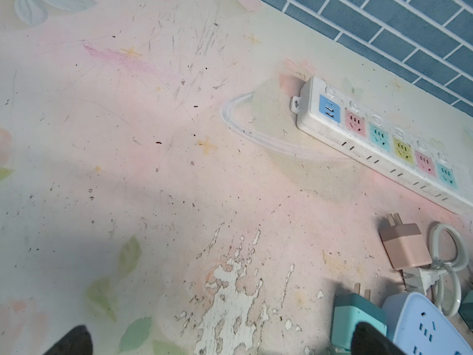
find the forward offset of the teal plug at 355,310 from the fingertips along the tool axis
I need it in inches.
Something like 3.9in.
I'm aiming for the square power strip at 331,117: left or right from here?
Going by the photo, right.
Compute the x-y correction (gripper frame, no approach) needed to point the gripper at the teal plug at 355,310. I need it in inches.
Move 4.7in to the right and 4.8in down.
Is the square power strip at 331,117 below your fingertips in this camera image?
No.
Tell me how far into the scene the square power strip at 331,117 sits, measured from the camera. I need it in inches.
13.5in from the camera.
